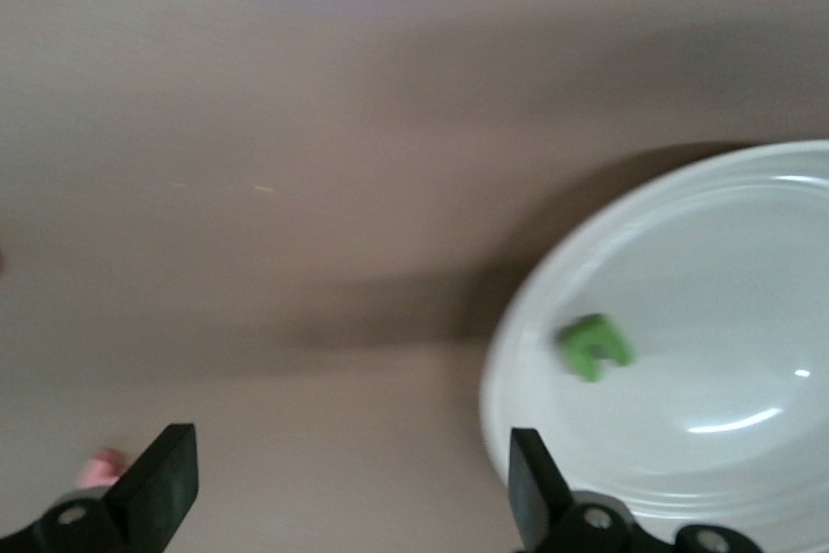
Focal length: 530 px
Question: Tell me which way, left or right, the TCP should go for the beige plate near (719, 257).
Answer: right

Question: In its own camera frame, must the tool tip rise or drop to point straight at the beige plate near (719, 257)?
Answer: up

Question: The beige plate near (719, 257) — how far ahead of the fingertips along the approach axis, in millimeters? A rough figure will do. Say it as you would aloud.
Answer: forty-two millimetres

